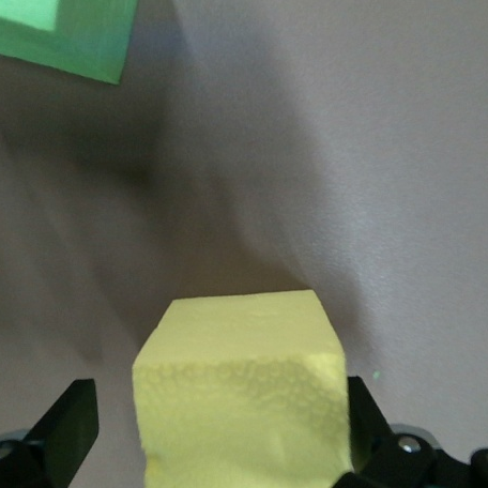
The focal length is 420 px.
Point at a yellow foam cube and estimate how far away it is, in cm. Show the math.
Location: (240, 375)
Edge pixels: (135, 399), (345, 387)
Span in the image = sqrt((345 - 135)^2 + (399 - 387)^2) = 210 px
True span: about 5.5 cm
Distance = focal length * true span / span in the image = 420 * 5.5 / 210 = 11.0 cm
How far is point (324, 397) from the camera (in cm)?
10.7
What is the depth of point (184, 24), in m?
0.158
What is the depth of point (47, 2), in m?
0.103
